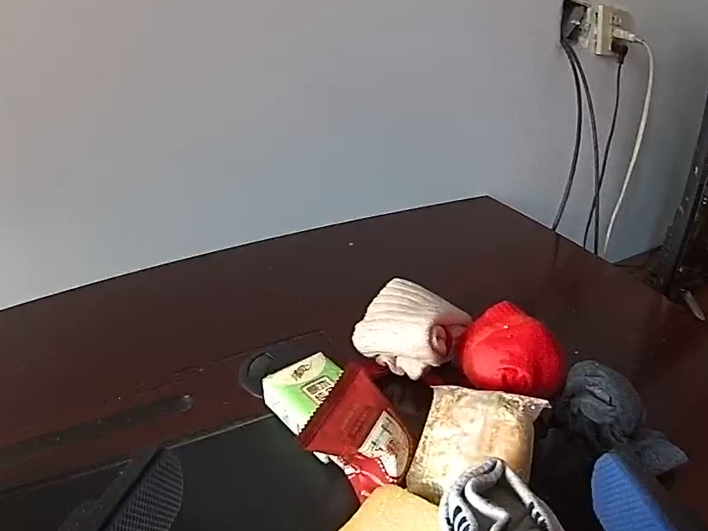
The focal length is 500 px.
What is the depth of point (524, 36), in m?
0.599
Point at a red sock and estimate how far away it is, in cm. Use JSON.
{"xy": [511, 354], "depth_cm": 30.7}
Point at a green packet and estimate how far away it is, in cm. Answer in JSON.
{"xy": [300, 389], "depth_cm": 31.7}
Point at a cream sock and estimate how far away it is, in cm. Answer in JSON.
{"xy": [406, 326], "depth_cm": 33.6}
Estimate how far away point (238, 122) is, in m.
0.476
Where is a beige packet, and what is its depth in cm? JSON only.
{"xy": [479, 437], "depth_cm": 25.8}
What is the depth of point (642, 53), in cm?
73.0
